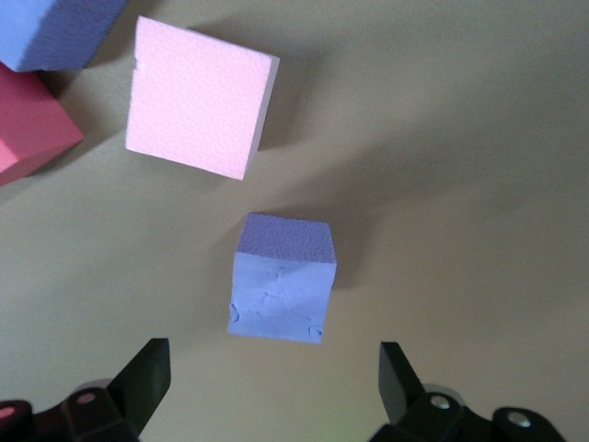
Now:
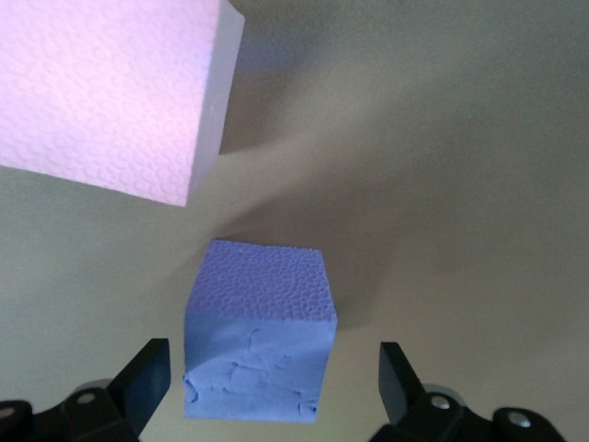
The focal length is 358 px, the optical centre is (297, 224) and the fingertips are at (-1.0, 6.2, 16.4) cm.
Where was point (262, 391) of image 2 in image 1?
[284, 316]
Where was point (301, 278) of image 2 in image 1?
[313, 239]
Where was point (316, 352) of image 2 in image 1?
[322, 286]
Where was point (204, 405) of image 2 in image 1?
[243, 324]
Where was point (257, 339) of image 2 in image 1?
[282, 275]
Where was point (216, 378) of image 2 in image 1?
[252, 303]
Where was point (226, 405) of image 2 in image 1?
[258, 325]
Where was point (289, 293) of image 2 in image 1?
[304, 247]
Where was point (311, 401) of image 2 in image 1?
[318, 326]
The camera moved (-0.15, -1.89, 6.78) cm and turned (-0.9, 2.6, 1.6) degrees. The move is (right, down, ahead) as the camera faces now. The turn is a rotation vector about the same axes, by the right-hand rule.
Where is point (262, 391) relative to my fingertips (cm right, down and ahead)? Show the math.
In image 1: (284, 316)
Lens distortion: small
Without the rotation = (284, 316) rotated by (0.9, -2.6, -1.6) degrees = (270, 311)
Parallax in y = 311 - 391 = -80 px
Pixels from centre = 311 - 224 = 87 px
Depth = (focal length * move down - pixels from centre * move ahead) / parallax = (358 * (-1.89) - 87 * 6.78) / (-80) = (-676.62 - 589.86) / (-80) = -1266.48 / (-80) = 15.8 cm
Right of the camera = (x - centre x) * depth / focal length = (262 - 297) * 15.8 / 358 = -1.5 cm
Down from the camera = (y - centre y) * depth / focal length = (391 - 224) * 15.8 / 358 = 7.4 cm
Offset = (right, down, depth) - fingertips = (-1.5, 7.4, 15.8) - (-1.0, 6.2, 16.4) = (-0.5, 1.2, -0.6) cm
Between the fingers? maybe
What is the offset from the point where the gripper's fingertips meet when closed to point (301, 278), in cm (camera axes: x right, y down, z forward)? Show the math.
In image 1: (313, 239)
Lens distortion: small
Without the rotation = (313, 239) rotated by (0.9, -2.6, -1.6) degrees = (297, 233)
Parallax in y = 233 - 278 = -45 px
Pixels from centre = 233 - 224 = 9 px
Depth = (focal length * move down - pixels from centre * move ahead) / parallax = (358 * (-1.89) - 9 * 6.78) / (-45) = (-676.62 - 61.02) / (-45) = -737.64 / (-45) = 16.4 cm
Right of the camera = (x - centre x) * depth / focal length = (301 - 297) * 16.4 / 358 = 0.2 cm
Down from the camera = (y - centre y) * depth / focal length = (278 - 224) * 16.4 / 358 = 2.5 cm
Offset = (right, down, depth) - fingertips = (0.2, 2.5, 16.4) - (-1.0, 6.2, 16.4) = (1.2, -3.7, 0.0) cm
Between the fingers? no
